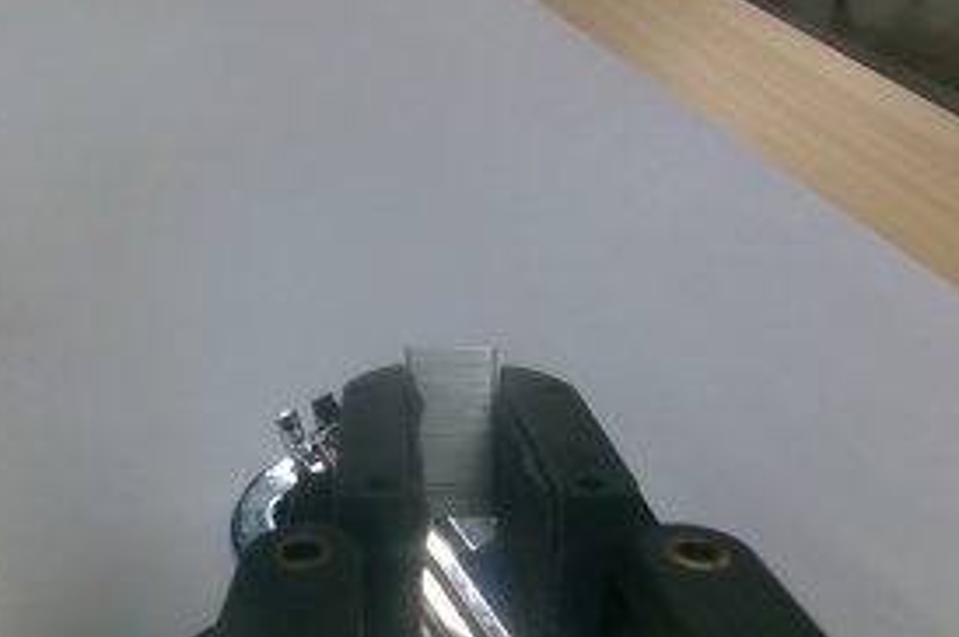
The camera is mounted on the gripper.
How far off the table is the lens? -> 7.2 inches
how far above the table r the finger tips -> 3.4 inches
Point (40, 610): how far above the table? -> 0.0 inches
